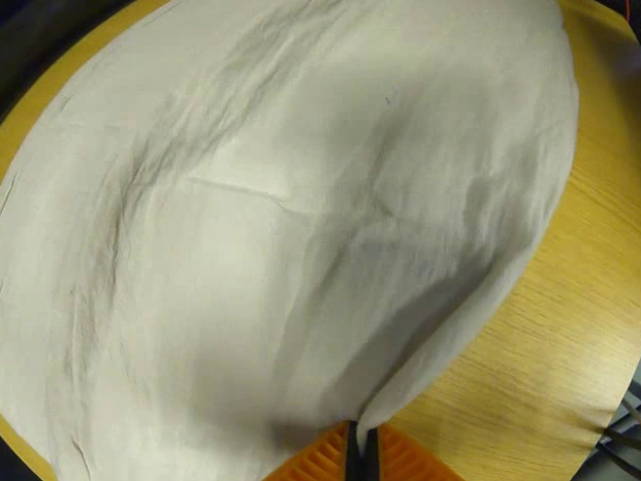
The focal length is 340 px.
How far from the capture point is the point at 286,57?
15.6cm

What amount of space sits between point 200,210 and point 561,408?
20.4 cm

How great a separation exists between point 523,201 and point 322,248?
0.300 feet

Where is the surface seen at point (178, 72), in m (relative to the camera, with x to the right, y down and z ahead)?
(-0.091, -0.121, 0.167)

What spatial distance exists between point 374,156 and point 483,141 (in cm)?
5.1

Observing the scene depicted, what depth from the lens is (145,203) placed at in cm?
14.8

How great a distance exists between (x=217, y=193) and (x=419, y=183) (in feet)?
0.290

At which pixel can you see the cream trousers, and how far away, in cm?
(244, 213), 14.1 cm

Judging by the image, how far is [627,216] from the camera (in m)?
0.123

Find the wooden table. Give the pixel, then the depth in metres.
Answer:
(584, 254), 0.122 metres

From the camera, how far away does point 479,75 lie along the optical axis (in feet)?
0.459

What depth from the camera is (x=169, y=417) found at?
13.2 centimetres

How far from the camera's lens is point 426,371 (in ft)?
0.388

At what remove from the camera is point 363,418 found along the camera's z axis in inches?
4.58

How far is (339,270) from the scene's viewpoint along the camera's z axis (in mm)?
132

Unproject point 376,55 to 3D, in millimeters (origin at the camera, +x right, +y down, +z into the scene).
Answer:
(24, -114, 149)
